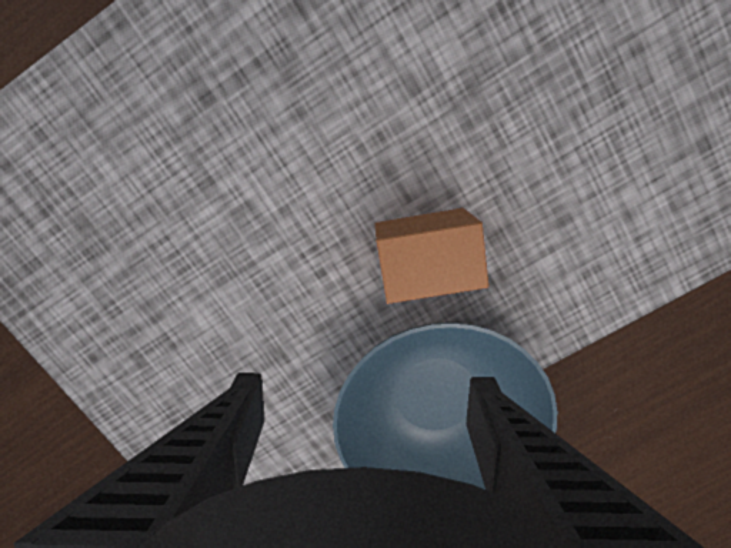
[request] Checking: how far is the bowl located at <430, 398> from my camera right now? Use a full sentence.
[reply] The camera's distance to the bowl located at <430, 398> comes out to 0.421 meters.
[request] Farther one, the spot at <638, 320> or the block located at <431, 254>? Use a full sentence.
[reply] Given the spot at <638, 320> and the block located at <431, 254>, the farther one from the lens is the spot at <638, 320>.
[request] I'd like to know the distance between the block located at <431, 254> and the spot at <270, 119>. Use a full sentence.
[reply] The straight-line distance between the block located at <431, 254> and the spot at <270, 119> is 0.159 meters.
[request] What depth does the camera see the spot at <588, 318> at? Use a full sentence.
[reply] The camera's distance to the spot at <588, 318> comes out to 0.404 meters.
[request] Tell me which of the spot at <34, 447> and the spot at <620, 122> is more distant from the lens. Use a full sentence.
[reply] Checking the spot at <34, 447> against the spot at <620, 122>, the farther from the camera turns out to be the spot at <34, 447>.
[request] How much distance separates the camera from the spot at <270, 119>? Use a full sentence.
[reply] The depth at the spot at <270, 119> is 0.358 meters.
[request] What is the distance between the camera and the spot at <593, 16>? Use a full sentence.
[reply] Relative to the camera, the spot at <593, 16> sits at a depth of 0.338 meters.
[request] How far off is the spot at <600, 34> from whoever took this picture? Use a full sentence.
[reply] The estimated depth of the spot at <600, 34> from the camera is 0.342 meters.
